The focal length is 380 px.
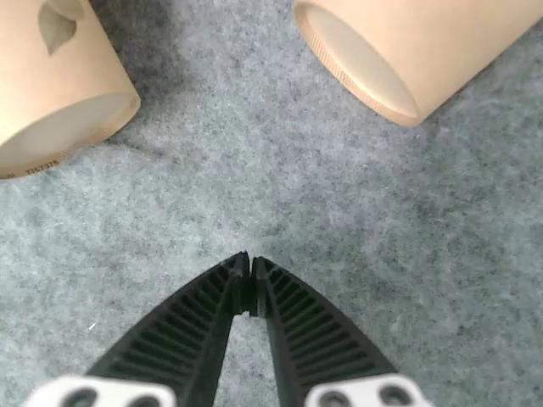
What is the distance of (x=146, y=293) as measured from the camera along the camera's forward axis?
0.136m

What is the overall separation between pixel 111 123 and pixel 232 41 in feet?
0.179

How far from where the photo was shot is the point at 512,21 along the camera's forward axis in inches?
3.66

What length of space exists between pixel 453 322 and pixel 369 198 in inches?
1.93

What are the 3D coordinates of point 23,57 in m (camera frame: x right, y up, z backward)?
(-0.067, 0.038, -0.099)

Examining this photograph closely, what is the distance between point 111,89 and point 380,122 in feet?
0.294

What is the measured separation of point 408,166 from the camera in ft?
0.441

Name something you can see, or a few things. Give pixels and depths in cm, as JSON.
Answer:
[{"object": "cup", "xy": [423, 42], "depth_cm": 9.0}]

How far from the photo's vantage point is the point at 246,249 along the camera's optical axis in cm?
13.5

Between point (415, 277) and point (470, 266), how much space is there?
0.73 inches

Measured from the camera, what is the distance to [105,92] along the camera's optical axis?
4.48 inches

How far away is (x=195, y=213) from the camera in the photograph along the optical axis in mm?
138

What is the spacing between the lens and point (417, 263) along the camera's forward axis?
0.427ft

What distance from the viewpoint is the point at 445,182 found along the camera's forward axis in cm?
13.3

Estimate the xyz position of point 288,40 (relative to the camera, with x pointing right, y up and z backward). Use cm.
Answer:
(0.3, 6.1, -14.4)
